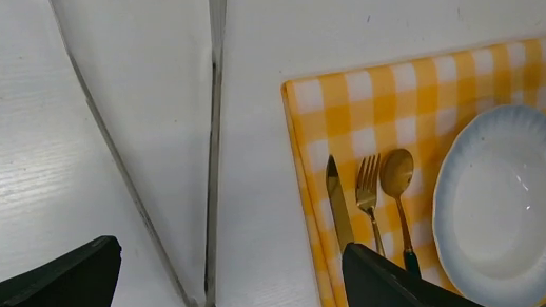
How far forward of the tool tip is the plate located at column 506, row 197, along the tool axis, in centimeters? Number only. 20.8
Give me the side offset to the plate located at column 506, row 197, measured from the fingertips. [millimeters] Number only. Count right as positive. +288
